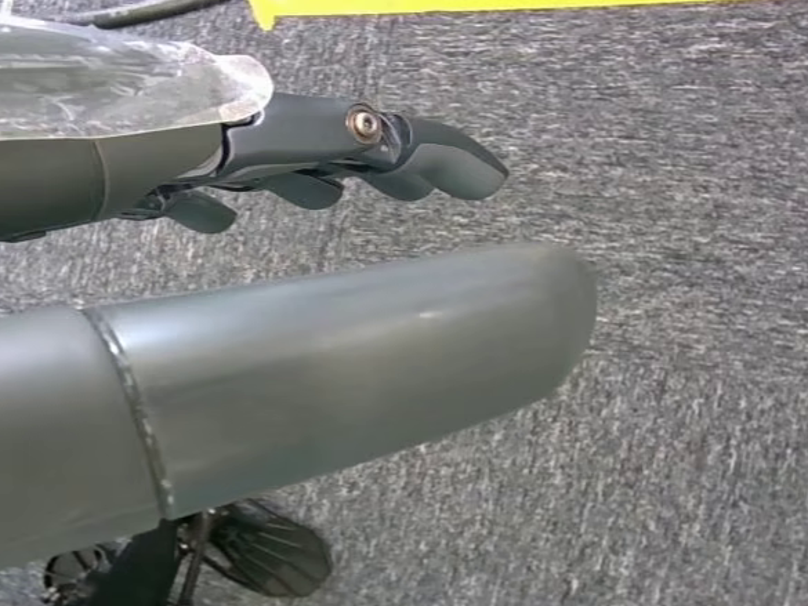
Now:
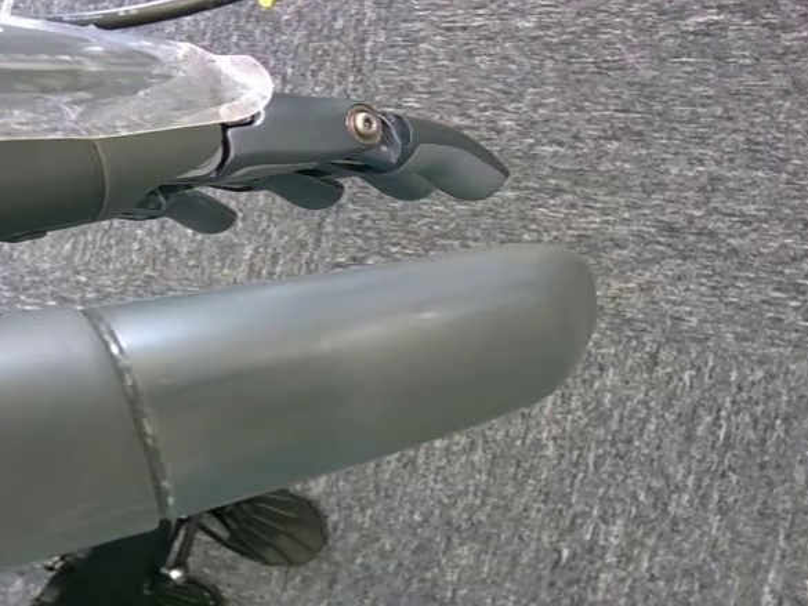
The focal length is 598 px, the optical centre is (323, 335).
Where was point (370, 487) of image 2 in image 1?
[375, 517]
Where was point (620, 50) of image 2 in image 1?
[623, 77]
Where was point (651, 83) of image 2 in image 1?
[654, 110]
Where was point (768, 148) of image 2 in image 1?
[773, 176]
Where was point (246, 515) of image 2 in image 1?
[248, 545]
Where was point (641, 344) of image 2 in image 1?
[649, 372]
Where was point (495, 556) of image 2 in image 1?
[503, 587]
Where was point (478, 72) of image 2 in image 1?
[481, 97]
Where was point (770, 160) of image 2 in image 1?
[775, 188]
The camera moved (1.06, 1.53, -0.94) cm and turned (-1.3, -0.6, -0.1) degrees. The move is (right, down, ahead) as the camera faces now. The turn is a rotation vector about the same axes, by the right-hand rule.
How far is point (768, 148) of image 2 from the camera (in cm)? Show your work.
In image 1: (773, 176)
Lens distortion: small
With the camera's turn undone = (773, 176) rotated by (1.3, 0.6, 0.1) degrees = (786, 161)
Parallax in x = 786 - 768 = 18 px
Pixels from centre = 786 - 323 = 463 px
Depth = (focal length * move right - pixels from centre * move ahead) / parallax = (598 * 1.06 - 463 * (-0.94)) / 18 = (633.88 - (-435.22)) / 18 = 1069.1 / 18 = 59.4 cm
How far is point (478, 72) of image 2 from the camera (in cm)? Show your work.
In image 1: (481, 97)
Lens distortion: small
With the camera's turn undone = (481, 97) rotated by (1.3, 0.6, 0.1) degrees = (490, 81)
Parallax in x = 490 - 478 = 12 px
Pixels from centre = 490 - 323 = 167 px
Depth = (focal length * move right - pixels from centre * move ahead) / parallax = (598 * 1.06 - 167 * (-0.94)) / 12 = (633.88 - (-156.98)) / 12 = 790.86 / 12 = 65.9 cm
